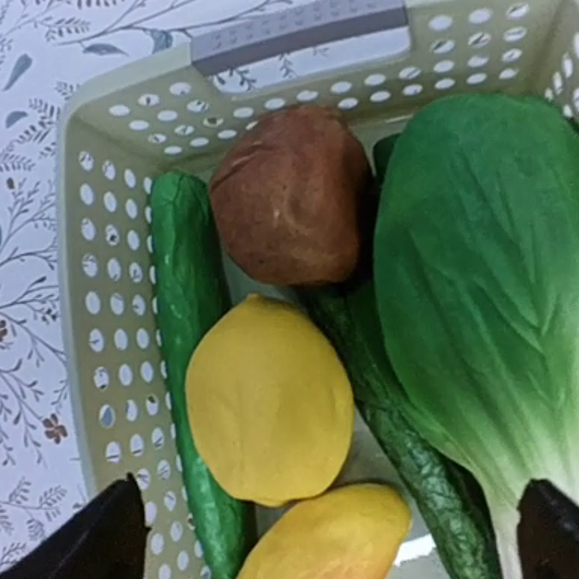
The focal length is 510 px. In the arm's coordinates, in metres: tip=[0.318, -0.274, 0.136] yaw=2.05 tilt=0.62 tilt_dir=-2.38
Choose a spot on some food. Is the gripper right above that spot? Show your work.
Food: pixel (321, 566)
Going straight down, the gripper lands at: (386, 420)
Error right in the picture ≈ -0.022 m
Error up in the picture ≈ -0.055 m
Picture right, in the arm's axes = (cos(yaw), sin(yaw)) = (cos(2.05), sin(2.05)) = (-0.461, 0.887)
Picture up, in the arm's axes = (-sin(yaw), cos(yaw)) = (-0.887, -0.461)
Move = error right * picture right + error up * picture up = -0.022 * (-0.461, 0.887) + (-0.055) * (-0.887, -0.461) = (0.059, 0.006) m
Goal = tip + move = (0.318, -0.274) + (0.059, 0.006) = (0.377, -0.268) m
Length of the move = sqrt(0.059^2 + 0.006^2) = 0.059 m
Lined up (within 0.02 m)? 0.059 >= 0.02, so no
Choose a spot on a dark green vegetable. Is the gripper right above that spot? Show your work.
Dark green vegetable: pixel (190, 280)
Going straight down, the gripper lands at: (386, 420)
Error right in the picture ≈ -0.085 m
Error up in the picture ≈ 0.058 m
Picture right, in the arm's axes = (cos(yaw), sin(yaw)) = (cos(2.05), sin(2.05)) = (-0.461, 0.887)
Picture up, in the arm's axes = (-sin(yaw), cos(yaw)) = (-0.887, -0.461)
Move = error right * picture right + error up * picture up = -0.085 * (-0.461, 0.887) + 0.058 * (-0.887, -0.461) = (-0.012, -0.102) m
Goal = tip + move = (0.318, -0.274) + (-0.012, -0.102) = (0.306, -0.376) m
Length of the move = sqrt((-0.012)^2 + (-0.102)^2) = 0.103 m
Lined up (within 0.02 m)? 0.103 >= 0.02, so no
